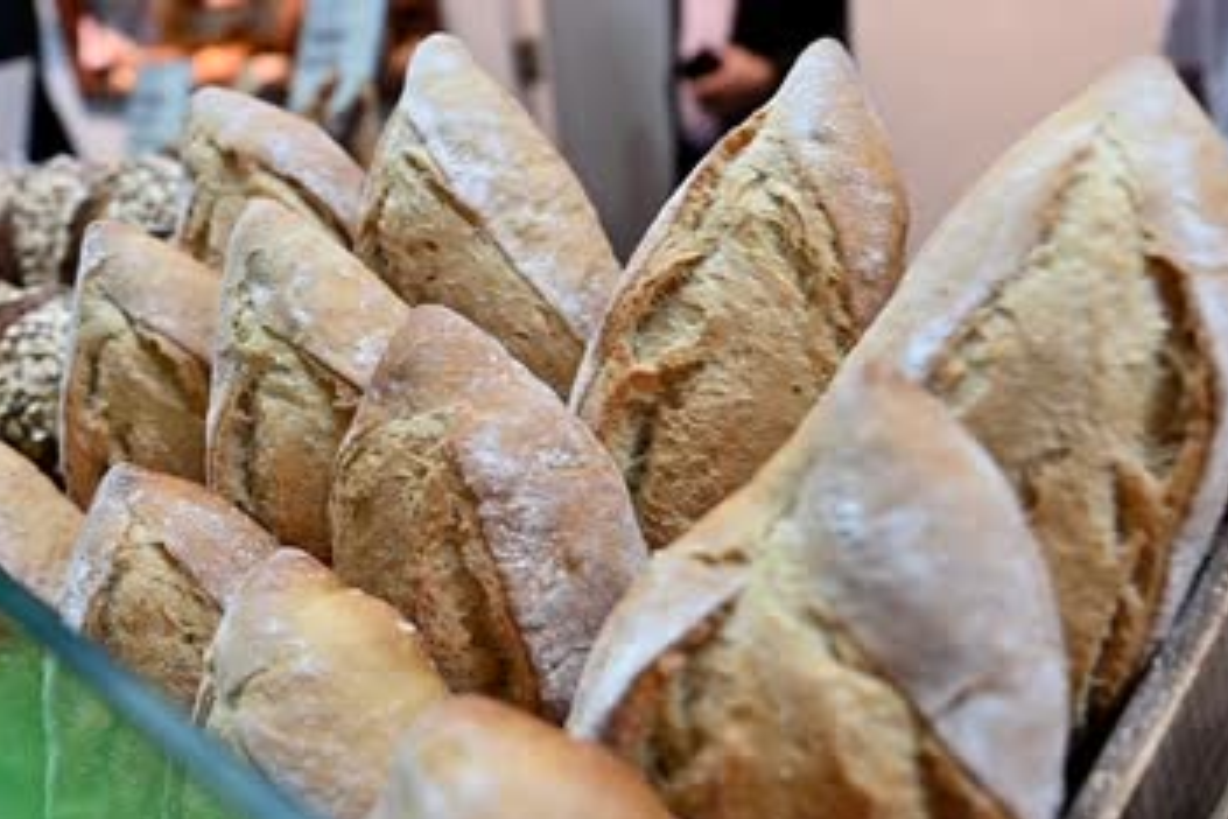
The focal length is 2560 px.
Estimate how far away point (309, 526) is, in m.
0.77
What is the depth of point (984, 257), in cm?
60.7
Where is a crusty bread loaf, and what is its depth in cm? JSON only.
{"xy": [1103, 348], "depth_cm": 59.1}
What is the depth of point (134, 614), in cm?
70.9
